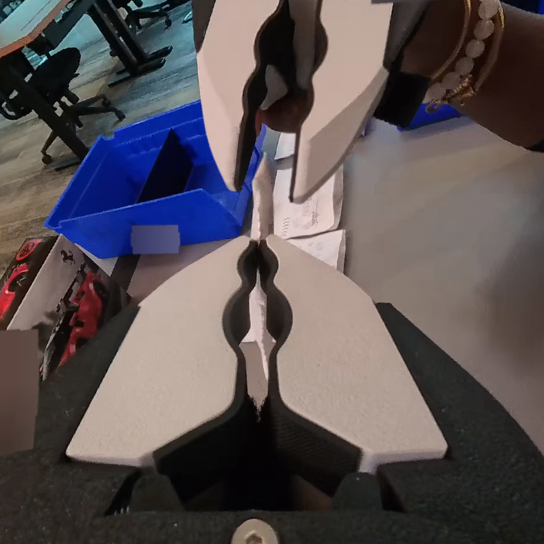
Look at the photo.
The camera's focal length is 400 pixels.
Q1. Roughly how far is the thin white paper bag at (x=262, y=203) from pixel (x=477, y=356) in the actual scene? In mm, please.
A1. 236

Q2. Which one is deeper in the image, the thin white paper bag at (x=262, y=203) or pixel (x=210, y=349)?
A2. thin white paper bag at (x=262, y=203)

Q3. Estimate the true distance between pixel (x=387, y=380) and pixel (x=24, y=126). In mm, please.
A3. 4443

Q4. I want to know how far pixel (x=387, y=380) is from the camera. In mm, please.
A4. 77

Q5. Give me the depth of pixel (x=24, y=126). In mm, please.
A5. 3610

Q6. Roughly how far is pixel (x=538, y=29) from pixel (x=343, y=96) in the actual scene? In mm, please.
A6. 216

